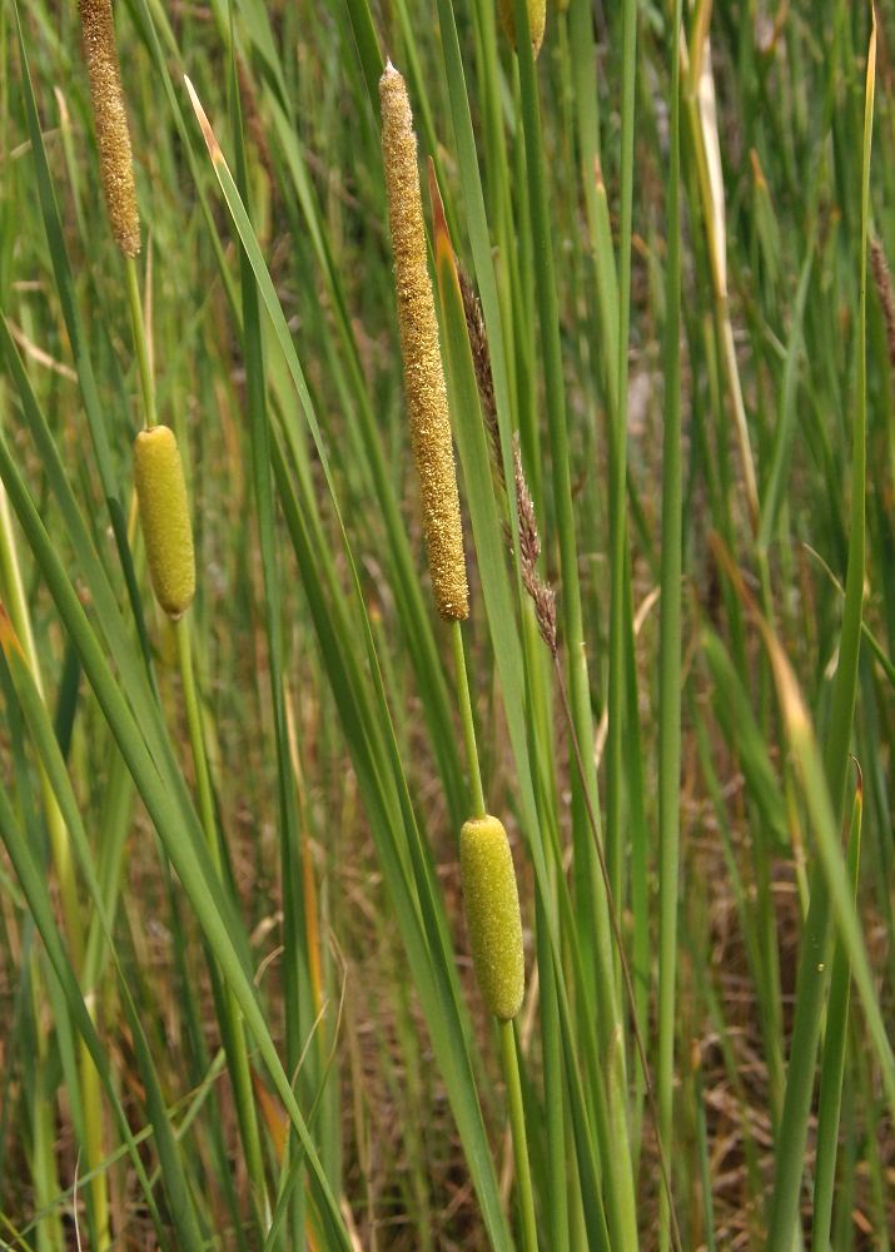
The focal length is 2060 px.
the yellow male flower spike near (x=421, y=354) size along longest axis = 143 mm.
